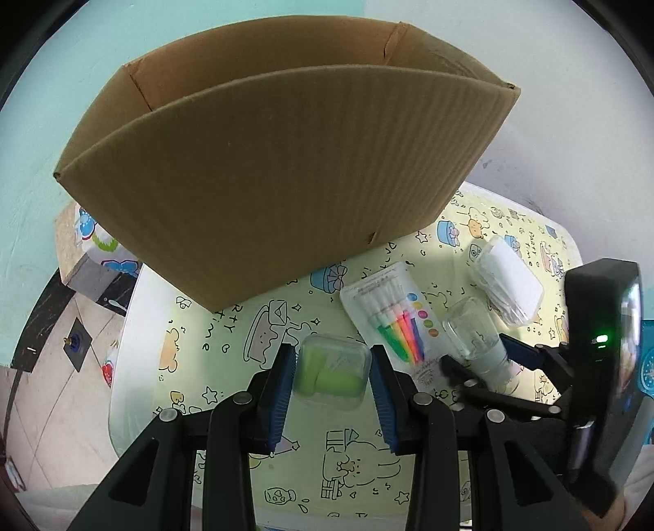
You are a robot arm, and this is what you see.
Depth of the point at (183, 212) from the viewer? Roughly is fine. -> That's 9 cm.
Give a pixel on the table, and its distance along the optical axis in centimeters. Answer 'skip' if you can't see it. -> (229, 360), 17 cm
What's the distance from my viewpoint to the open cardboard box at (266, 172)? Roughly is fine. Answer 'skip' if you can't see it. -> The depth is 9 cm.
